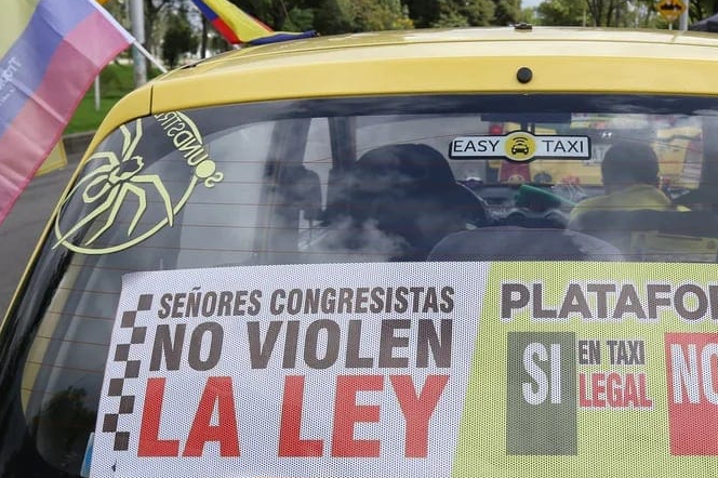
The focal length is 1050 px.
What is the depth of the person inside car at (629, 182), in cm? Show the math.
Edges: (573, 208), (675, 208)
Physical size ≈ 17.3 cm
Size in pixels = 675 - 573 = 102 px
Distance = focal length · physical size / size in pixels = 1050 · 17.3 / 102 = 178.1 cm
